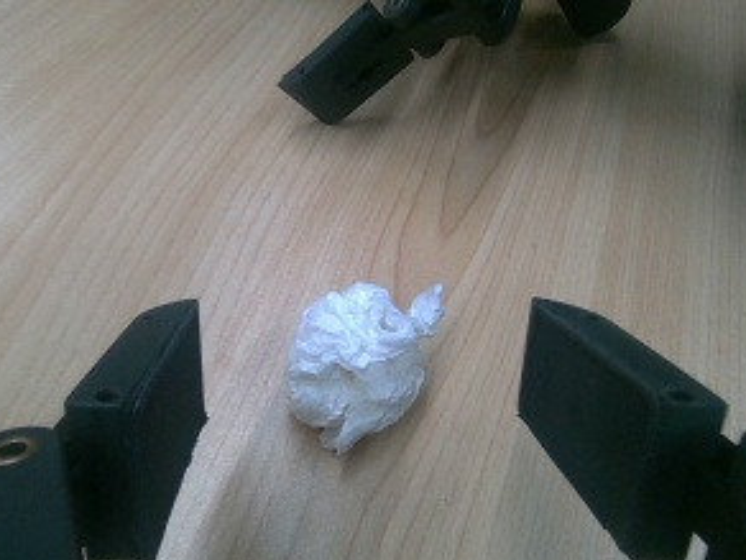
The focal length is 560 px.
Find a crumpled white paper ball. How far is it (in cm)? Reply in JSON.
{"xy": [358, 366], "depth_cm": 11.6}
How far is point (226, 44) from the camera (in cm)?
22.6
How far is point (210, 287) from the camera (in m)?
0.16
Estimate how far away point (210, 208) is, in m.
0.18
